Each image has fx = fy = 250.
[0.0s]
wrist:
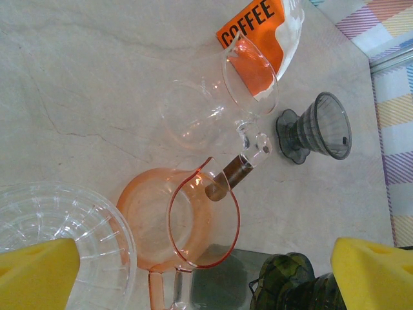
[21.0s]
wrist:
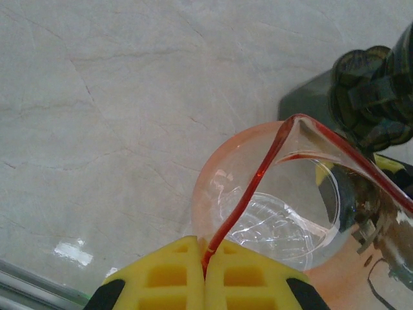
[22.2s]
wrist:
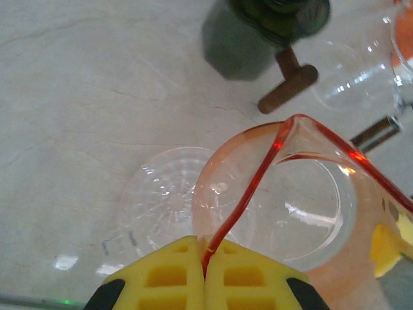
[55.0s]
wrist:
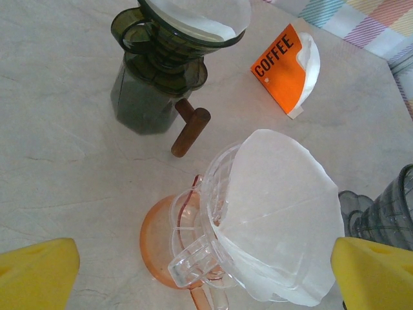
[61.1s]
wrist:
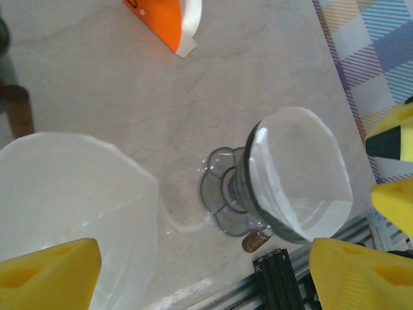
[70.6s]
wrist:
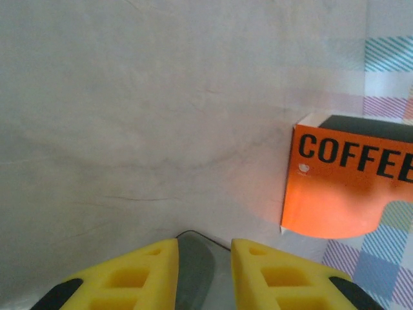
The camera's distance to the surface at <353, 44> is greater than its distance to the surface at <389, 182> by 6.0 inches.
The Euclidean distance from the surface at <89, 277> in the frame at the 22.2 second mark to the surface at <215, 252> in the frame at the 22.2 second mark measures 8.8 inches.
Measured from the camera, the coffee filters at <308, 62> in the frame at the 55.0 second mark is 16.2 inches away.
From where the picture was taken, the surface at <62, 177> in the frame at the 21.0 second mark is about 10.0 inches away.
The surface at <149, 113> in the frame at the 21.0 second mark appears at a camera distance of 10.9 inches.
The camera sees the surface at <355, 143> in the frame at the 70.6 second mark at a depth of 8.0 inches.
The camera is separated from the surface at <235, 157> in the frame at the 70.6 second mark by 6.3 inches.
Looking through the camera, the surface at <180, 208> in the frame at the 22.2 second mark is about 10.8 inches away.
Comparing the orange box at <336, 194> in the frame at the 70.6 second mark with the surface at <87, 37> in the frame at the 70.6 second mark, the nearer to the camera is the surface at <87, 37> in the frame at the 70.6 second mark.
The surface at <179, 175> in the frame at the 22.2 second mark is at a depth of 10.8 inches.
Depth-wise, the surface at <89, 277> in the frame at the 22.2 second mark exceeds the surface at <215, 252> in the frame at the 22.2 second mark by 6.7 inches.
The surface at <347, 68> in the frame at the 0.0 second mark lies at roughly 26.3 inches from the camera.
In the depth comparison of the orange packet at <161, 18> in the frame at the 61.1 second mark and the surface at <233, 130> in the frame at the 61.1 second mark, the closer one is the orange packet at <161, 18> in the frame at the 61.1 second mark.
